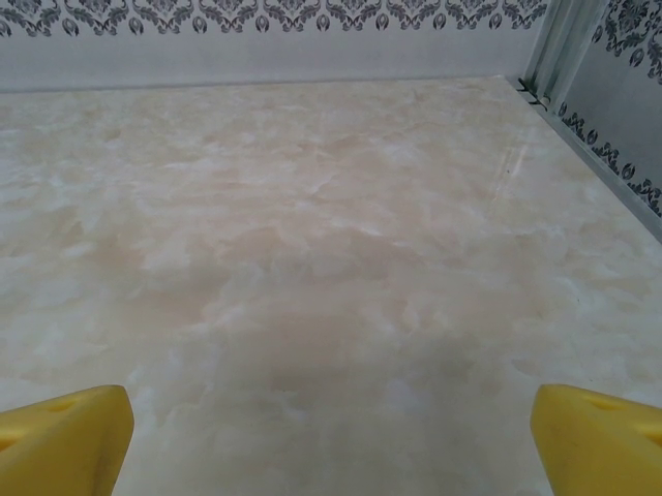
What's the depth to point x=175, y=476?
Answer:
15.8cm
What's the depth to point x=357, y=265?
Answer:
23.7cm
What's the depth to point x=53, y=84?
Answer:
40.4cm
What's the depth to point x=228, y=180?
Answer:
29.0cm
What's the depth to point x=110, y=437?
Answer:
8.6cm
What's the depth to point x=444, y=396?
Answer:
18.3cm
